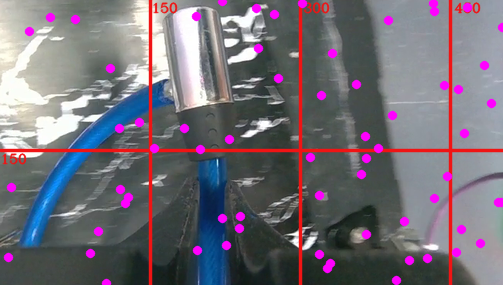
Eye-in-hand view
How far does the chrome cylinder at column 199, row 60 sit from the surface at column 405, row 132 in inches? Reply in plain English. Just about 13.3 inches.
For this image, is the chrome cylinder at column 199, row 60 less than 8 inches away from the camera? yep
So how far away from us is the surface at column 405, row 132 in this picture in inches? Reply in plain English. 15.6 inches from the camera.
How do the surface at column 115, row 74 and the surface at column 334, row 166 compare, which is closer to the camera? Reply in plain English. The surface at column 115, row 74 is the nearer one.
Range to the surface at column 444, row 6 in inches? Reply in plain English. That's 15.2 inches.
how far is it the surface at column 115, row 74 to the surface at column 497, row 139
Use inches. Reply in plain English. Estimated: 20.0 inches.
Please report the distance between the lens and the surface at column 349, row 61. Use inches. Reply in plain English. Approximately 13.3 inches.
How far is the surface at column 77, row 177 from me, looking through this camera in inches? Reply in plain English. About 9.2 inches from the camera.
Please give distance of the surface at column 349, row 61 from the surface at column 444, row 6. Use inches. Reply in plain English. The distance is about 5.6 inches.
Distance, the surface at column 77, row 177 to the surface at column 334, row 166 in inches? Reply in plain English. Estimated: 9.7 inches.
